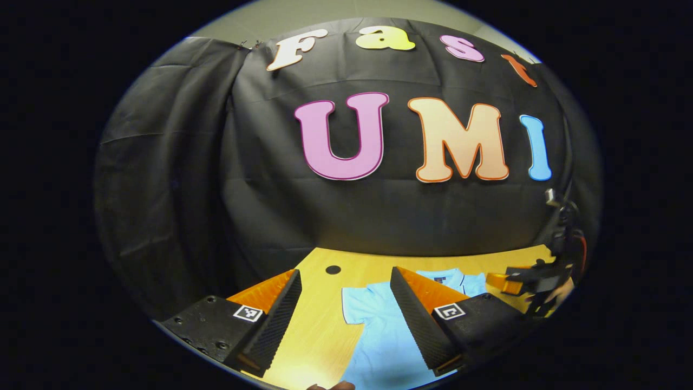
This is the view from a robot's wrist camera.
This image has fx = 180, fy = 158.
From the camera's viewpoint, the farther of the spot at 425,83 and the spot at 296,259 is the spot at 296,259.
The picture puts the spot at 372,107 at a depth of 0.42 m.
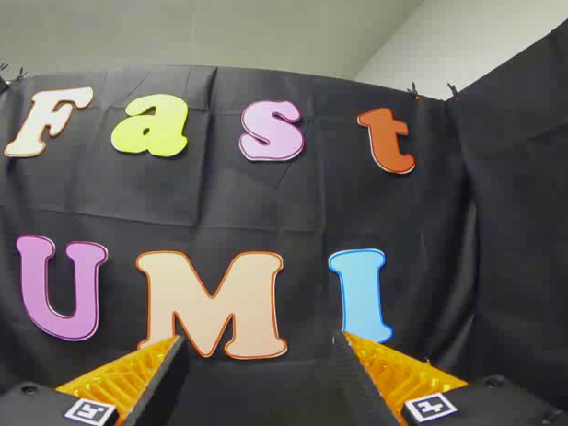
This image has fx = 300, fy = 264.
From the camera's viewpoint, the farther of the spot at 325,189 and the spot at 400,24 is the spot at 400,24.
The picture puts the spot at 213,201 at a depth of 0.78 m.
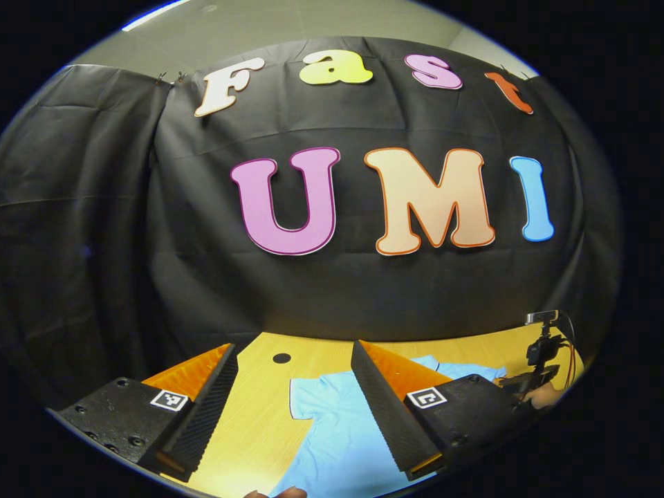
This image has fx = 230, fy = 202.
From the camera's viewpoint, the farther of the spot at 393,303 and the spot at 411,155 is the spot at 393,303.
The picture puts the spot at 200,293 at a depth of 0.62 m.
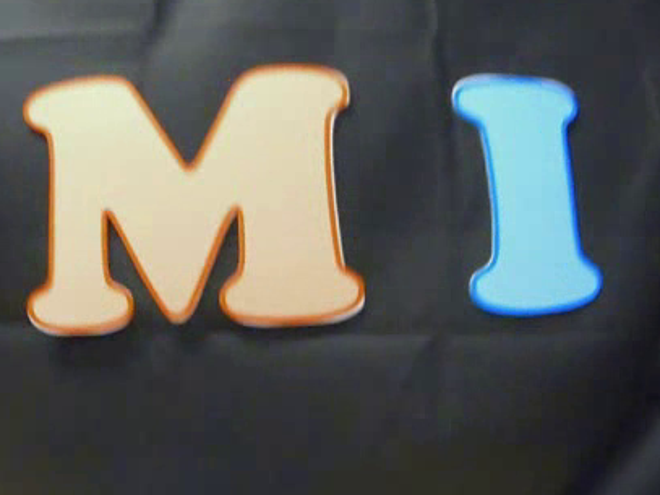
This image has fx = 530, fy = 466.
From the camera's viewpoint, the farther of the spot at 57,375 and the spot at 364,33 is the spot at 364,33.
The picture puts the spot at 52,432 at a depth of 0.47 m.
